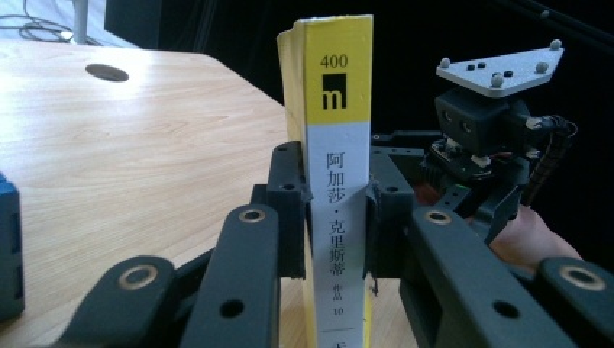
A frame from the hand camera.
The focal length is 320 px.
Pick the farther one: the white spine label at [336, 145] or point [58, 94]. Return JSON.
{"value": "point [58, 94]"}
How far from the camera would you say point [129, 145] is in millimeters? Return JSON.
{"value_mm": 318}
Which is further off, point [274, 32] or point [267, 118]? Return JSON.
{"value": "point [274, 32]"}
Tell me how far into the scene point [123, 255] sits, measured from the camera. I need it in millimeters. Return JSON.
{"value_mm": 222}
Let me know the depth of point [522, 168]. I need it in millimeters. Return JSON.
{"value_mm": 194}
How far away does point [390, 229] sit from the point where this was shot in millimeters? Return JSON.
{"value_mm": 83}
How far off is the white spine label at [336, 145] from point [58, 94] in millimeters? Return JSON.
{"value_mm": 381}
